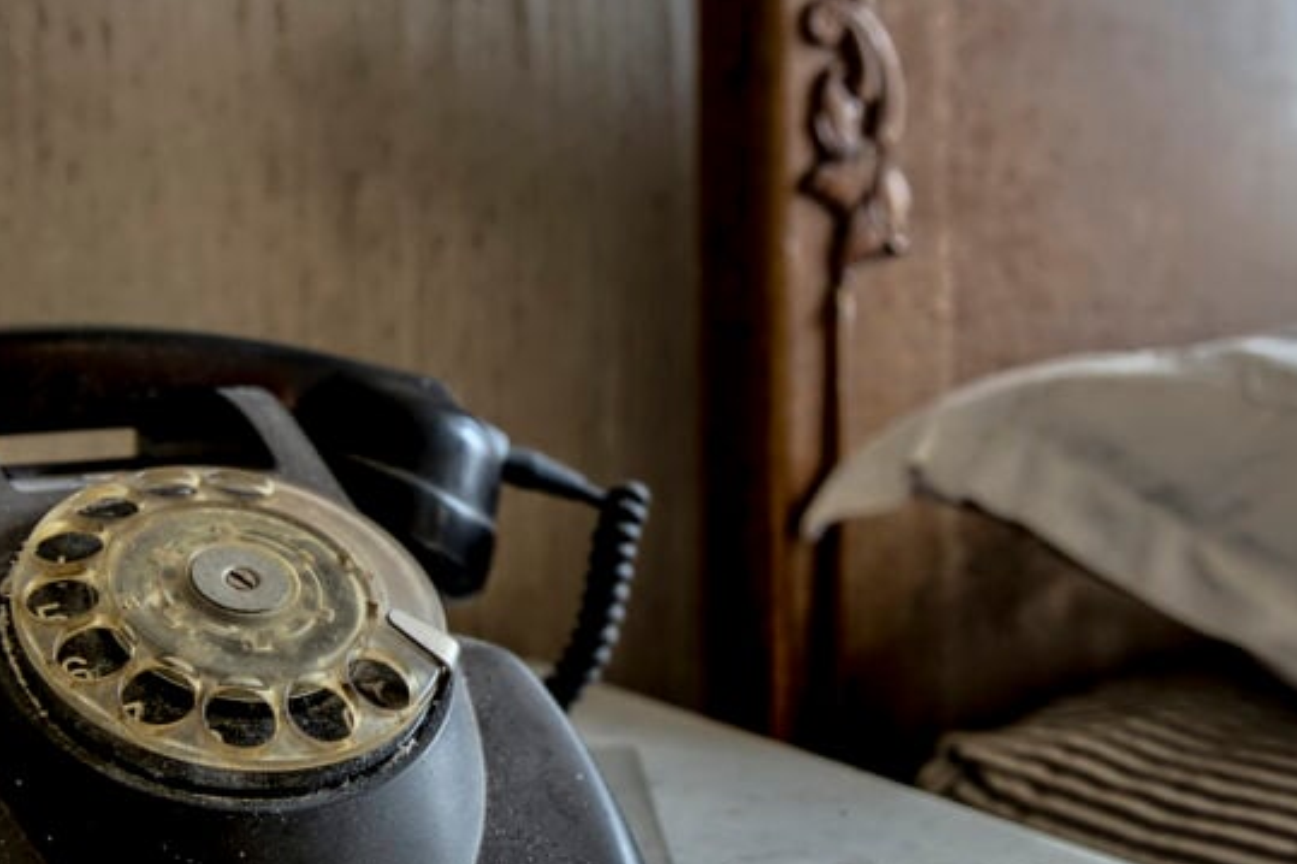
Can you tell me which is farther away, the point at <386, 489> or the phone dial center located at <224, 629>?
the point at <386, 489>
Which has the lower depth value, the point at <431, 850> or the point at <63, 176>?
the point at <431, 850>
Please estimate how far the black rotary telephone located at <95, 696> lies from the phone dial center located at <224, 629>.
34 millimeters
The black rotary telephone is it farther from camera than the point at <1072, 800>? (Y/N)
N
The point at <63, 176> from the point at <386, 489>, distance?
238 millimeters
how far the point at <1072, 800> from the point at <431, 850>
306 millimeters
